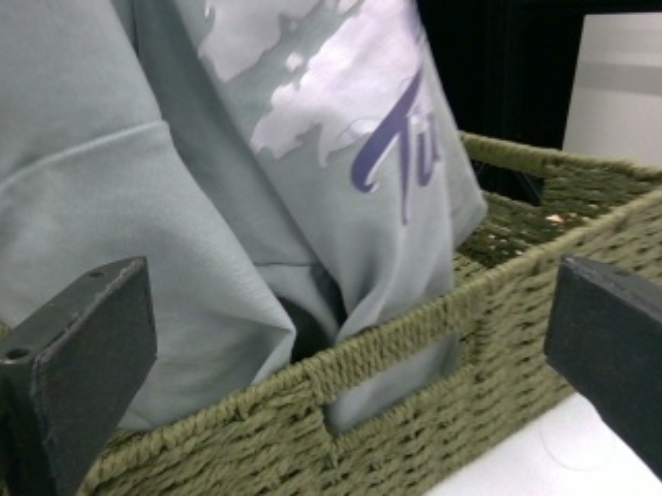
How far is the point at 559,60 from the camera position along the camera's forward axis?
1264 millimetres

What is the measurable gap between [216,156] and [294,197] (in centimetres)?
3.1

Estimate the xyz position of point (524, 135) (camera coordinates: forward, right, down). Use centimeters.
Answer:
(142.6, 60.1, -35.2)

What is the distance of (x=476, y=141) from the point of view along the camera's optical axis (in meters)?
0.36

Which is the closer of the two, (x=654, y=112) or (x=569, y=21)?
(x=569, y=21)

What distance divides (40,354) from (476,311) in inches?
6.57

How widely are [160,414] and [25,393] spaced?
11.2 centimetres

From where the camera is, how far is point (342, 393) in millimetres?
171

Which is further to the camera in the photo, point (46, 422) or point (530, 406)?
point (530, 406)

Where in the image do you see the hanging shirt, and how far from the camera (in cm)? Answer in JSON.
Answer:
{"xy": [187, 187], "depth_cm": 14.1}

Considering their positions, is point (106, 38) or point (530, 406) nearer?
point (106, 38)

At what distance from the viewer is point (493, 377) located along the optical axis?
21.9cm

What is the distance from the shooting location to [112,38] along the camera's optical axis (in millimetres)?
125

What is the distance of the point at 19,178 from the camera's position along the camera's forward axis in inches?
4.92

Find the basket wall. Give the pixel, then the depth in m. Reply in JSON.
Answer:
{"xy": [392, 414], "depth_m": 0.192}

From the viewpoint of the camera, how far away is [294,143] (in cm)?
14.5

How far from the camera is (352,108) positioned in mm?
144

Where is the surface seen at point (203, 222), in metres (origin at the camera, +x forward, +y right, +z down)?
(0.144, -0.041, -0.008)

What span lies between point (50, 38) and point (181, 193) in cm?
5.3
